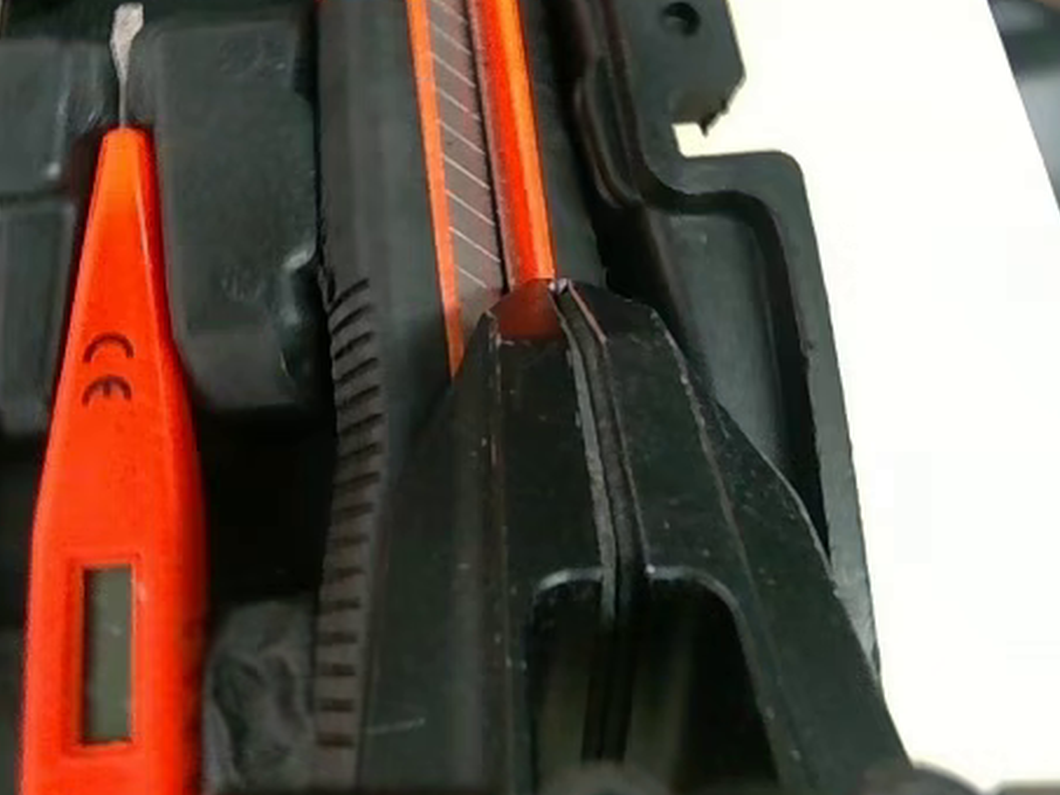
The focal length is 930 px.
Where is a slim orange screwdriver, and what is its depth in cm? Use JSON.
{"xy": [108, 496], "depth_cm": 9.5}
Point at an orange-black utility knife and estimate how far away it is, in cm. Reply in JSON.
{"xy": [434, 242], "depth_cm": 9.9}
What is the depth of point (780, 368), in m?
0.10
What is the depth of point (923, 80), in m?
0.13
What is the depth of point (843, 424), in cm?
9.2
